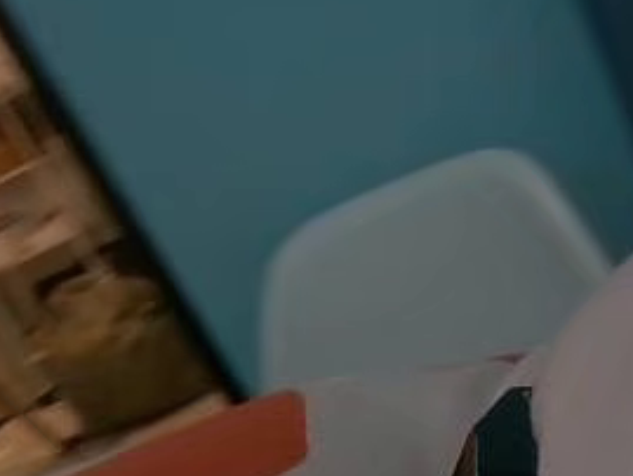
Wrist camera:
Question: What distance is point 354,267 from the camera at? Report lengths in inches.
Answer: Approximately 33.2 inches.

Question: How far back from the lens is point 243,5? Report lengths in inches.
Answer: I'd estimate 35.2 inches.

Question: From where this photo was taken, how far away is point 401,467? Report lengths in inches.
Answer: Roughly 4.3 inches from the viewpoint.

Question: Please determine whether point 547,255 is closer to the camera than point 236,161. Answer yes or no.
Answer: Yes.

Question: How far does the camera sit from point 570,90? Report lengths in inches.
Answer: Somewhere near 33.5 inches.

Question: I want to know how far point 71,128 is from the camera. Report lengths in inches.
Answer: Around 38.7 inches.

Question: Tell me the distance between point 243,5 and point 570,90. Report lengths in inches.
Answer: I get 12.0 inches.

